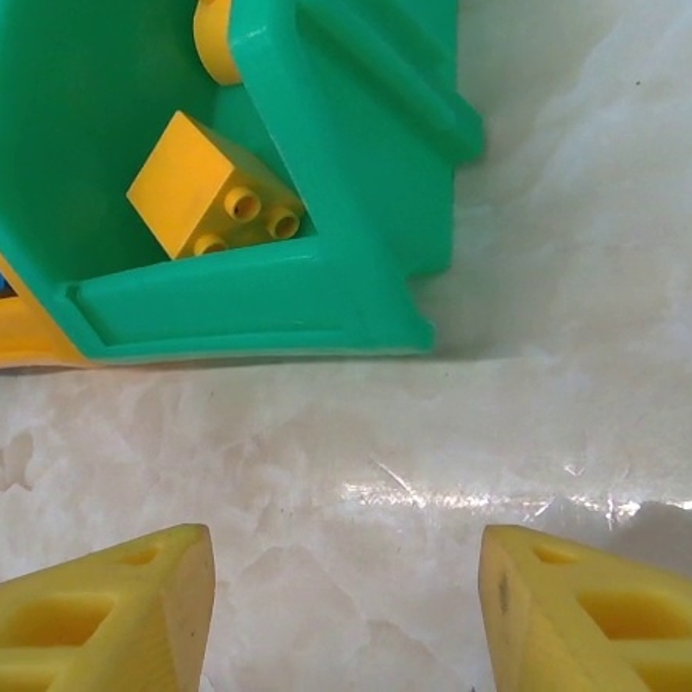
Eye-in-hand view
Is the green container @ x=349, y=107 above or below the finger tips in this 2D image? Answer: In the 2D image, the green container @ x=349, y=107 is above the finger tips.
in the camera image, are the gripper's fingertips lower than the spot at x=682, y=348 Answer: Yes.
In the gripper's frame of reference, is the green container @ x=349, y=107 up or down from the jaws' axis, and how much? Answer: Move 6 cm up.
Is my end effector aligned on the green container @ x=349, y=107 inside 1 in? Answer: No.
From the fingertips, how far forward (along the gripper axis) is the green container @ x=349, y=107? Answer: The green container @ x=349, y=107 is 5 cm ahead.
